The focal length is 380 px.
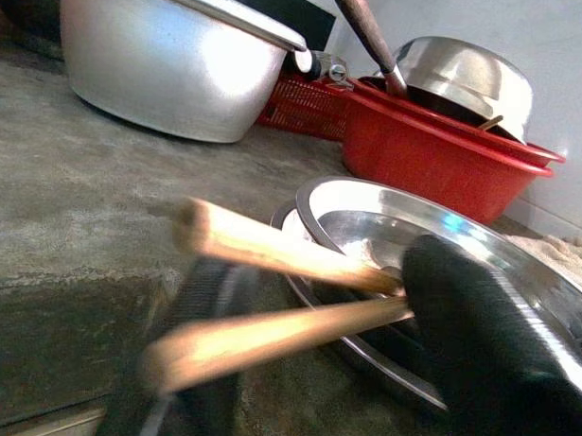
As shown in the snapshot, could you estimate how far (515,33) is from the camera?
0.587m

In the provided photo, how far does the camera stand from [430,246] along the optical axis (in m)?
0.089

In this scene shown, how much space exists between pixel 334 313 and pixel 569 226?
1.925 ft

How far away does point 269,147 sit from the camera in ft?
1.478

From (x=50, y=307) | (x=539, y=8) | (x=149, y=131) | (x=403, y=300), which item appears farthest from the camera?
(x=539, y=8)

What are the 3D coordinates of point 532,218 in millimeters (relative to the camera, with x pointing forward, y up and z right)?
(564, 0, 360)

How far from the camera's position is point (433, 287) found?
80mm

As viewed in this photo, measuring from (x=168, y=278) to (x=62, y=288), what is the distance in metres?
0.040

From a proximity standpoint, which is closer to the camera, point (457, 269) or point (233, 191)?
point (457, 269)

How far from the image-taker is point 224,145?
0.389m

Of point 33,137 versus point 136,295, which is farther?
point 33,137

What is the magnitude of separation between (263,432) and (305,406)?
0.018 meters

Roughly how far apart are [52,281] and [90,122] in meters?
0.208

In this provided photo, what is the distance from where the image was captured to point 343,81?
0.473 m

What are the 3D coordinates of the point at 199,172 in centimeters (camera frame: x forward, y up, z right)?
(29.4, 3.5, -7.0)

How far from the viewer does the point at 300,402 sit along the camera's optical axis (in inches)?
5.06

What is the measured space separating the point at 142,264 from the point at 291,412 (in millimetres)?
89

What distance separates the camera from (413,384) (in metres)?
0.119

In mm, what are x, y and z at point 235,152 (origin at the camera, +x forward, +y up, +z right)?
(378, 64, -55)

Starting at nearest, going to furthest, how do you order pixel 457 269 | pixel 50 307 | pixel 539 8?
pixel 457 269 < pixel 50 307 < pixel 539 8

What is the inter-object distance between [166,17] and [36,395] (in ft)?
0.826

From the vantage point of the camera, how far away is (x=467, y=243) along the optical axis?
0.779ft
